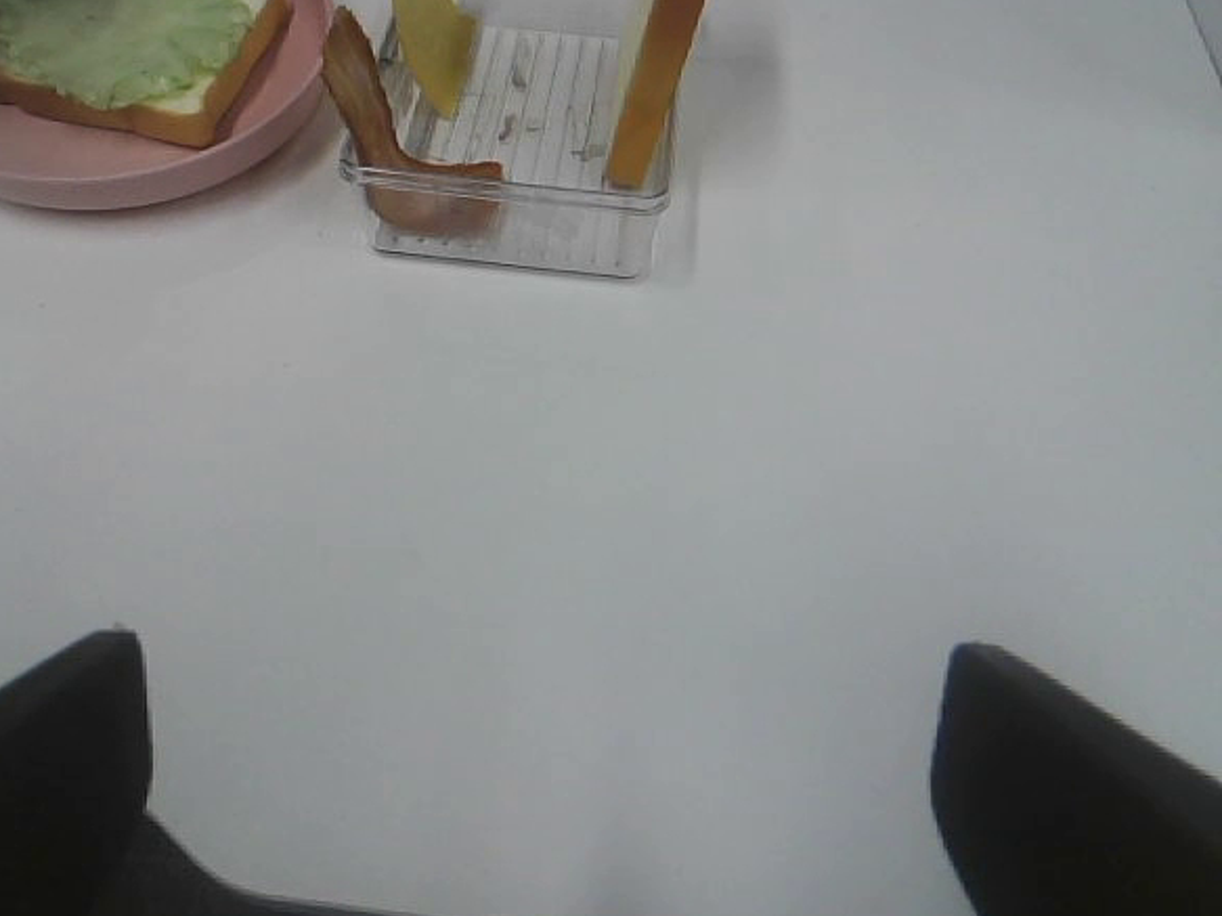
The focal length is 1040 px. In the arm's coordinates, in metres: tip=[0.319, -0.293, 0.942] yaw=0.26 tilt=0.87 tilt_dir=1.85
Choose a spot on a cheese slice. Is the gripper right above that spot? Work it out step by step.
Cheese slice: at (437, 36)
Spot straight below the gripper: (553, 903)
Gap right in the image ≈ -0.051 m
Gap up in the image ≈ 0.380 m
Image right, in the arm's axes = (cos(yaw), sin(yaw)) = (cos(0.26), sin(0.26)) = (0.966, 0.257)
Image up, in the arm's axes = (-sin(yaw), cos(yaw)) = (-0.257, 0.966)
Move = gap right × image right + gap up × image up = -0.051 × (0.966, 0.257) + 0.380 × (-0.257, 0.966) = (-0.147, 0.354) m
Target = tip + move = (0.319, -0.293) + (-0.147, 0.354) = (0.172, 0.061) m
Length of the move = √((-0.147)² + 0.354²) = 0.383 m
Lined up (within 0.02 m)? 0.383 ≥ 0.02, so no
